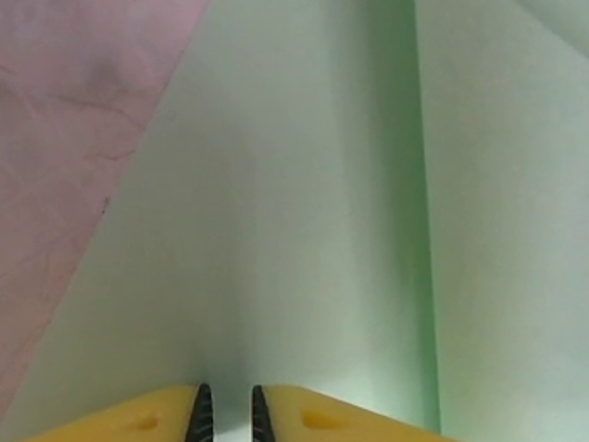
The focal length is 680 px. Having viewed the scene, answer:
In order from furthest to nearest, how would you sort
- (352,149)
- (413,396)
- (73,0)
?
(413,396) > (352,149) > (73,0)

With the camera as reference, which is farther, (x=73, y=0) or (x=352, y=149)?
(x=352, y=149)

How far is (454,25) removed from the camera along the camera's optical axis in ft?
0.28

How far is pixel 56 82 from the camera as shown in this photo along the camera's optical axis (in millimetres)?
66

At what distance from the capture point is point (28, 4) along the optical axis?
0.06 metres

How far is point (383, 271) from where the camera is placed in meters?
0.10

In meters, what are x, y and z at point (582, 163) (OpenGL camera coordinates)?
(0.043, 0.009, -0.106)

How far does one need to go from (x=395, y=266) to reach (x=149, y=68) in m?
0.04

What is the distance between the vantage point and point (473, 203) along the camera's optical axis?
0.320 ft

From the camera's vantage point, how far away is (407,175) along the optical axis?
9.1 centimetres

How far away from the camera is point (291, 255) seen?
88 mm

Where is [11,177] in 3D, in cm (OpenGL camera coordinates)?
(-2.9, 0.4, -6.8)

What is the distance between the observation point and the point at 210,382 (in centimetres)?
9.2

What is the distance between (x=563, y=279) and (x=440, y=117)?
0.04 m

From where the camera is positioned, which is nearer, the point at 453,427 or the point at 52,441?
the point at 52,441

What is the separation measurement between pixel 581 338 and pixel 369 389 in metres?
0.04

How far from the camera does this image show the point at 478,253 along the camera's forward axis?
0.334 ft

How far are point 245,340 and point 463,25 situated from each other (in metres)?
0.05

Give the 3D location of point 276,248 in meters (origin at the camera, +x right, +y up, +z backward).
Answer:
(-0.002, -0.003, -0.087)

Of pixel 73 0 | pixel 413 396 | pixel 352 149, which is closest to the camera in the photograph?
pixel 73 0

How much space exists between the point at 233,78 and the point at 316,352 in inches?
1.66

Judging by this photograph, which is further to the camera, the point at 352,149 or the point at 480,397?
the point at 480,397

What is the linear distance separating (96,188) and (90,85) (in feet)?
0.04
